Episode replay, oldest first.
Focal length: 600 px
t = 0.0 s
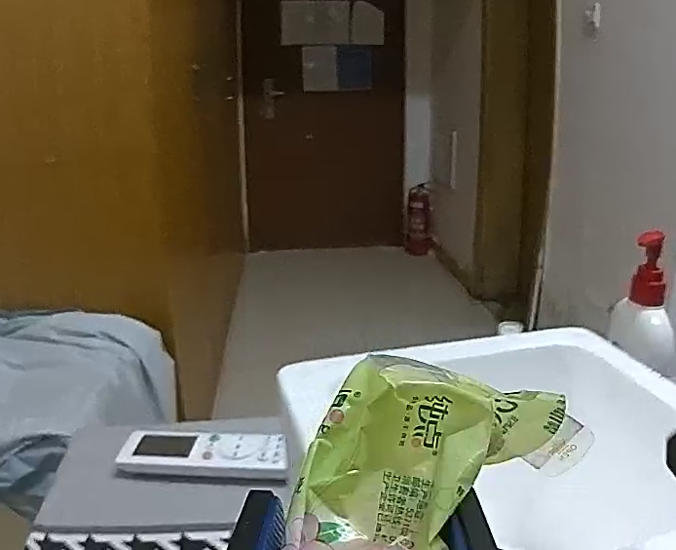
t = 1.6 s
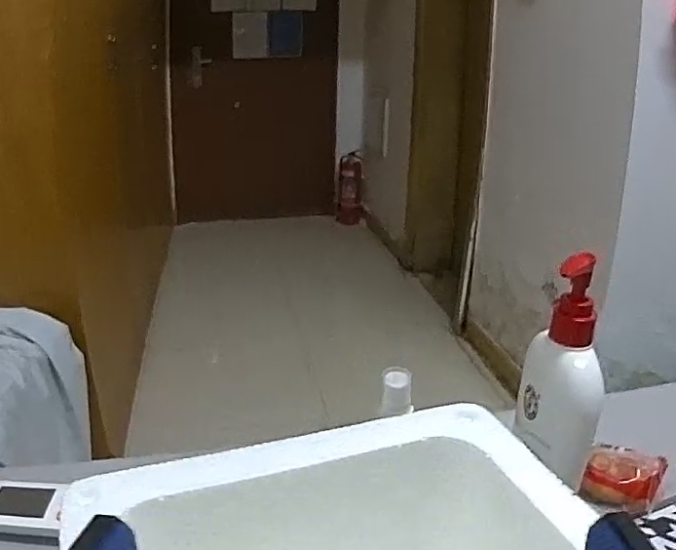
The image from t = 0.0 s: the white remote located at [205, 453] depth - 0.5 m
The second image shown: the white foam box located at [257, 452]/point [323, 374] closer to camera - The white foam box located at [257, 452]
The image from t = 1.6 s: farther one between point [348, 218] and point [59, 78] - Point [348, 218]
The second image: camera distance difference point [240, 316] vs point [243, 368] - 0.4 m
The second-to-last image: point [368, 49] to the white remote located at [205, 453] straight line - 3.6 m
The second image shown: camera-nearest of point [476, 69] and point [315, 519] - Point [315, 519]
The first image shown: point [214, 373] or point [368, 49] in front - Point [214, 373]
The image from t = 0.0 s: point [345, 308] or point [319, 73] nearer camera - Point [345, 308]
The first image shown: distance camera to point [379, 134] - 3.8 m
